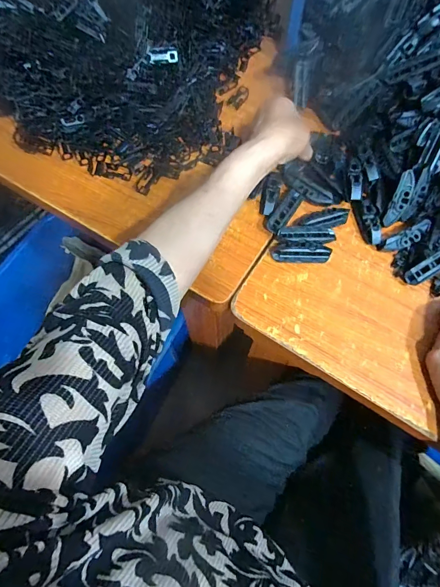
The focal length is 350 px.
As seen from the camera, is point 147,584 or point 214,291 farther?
point 214,291

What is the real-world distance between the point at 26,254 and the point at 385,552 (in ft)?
2.800

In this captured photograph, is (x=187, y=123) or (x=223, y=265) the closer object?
(x=223, y=265)

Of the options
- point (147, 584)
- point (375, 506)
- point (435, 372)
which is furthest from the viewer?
point (375, 506)

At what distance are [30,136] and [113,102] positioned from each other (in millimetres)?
135

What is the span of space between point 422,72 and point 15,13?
0.577 m

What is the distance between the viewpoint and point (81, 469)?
0.208 m

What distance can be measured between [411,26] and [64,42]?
0.477 m

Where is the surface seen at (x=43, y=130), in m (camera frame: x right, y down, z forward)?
(-0.256, -0.238, 0.509)

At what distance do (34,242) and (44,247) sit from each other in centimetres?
2.6

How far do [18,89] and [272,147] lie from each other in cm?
39.7

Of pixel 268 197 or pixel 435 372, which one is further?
pixel 268 197

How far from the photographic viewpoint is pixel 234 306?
413 mm

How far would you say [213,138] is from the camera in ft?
1.700

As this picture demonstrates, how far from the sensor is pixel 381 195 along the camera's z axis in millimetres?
470

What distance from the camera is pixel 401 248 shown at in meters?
0.438

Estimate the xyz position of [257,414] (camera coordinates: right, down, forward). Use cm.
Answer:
(5.7, 18.6, 53.7)

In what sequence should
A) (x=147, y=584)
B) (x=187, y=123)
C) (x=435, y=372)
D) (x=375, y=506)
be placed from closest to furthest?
(x=147, y=584) → (x=435, y=372) → (x=375, y=506) → (x=187, y=123)

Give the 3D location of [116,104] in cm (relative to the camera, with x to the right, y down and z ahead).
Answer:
(-14.7, -26.7, 49.6)

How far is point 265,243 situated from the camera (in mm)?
451

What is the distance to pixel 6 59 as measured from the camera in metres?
0.514

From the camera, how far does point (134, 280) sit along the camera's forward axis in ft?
0.983

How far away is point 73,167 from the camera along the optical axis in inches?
19.73
